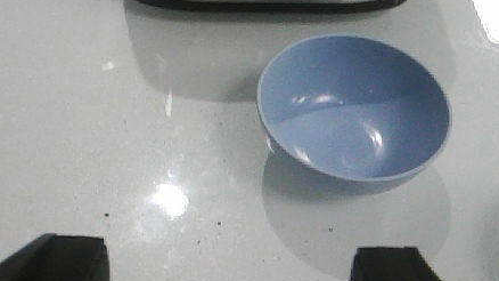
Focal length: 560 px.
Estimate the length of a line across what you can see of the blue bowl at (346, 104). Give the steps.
Physical span ≈ 13.2 cm
Opposite edges: (271, 62), (435, 155)
Apparent span = √((435 − 271)² + (155 − 62)²) = 189 px
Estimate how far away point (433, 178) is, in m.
0.419
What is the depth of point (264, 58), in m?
0.484
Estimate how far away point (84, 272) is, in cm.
10.1
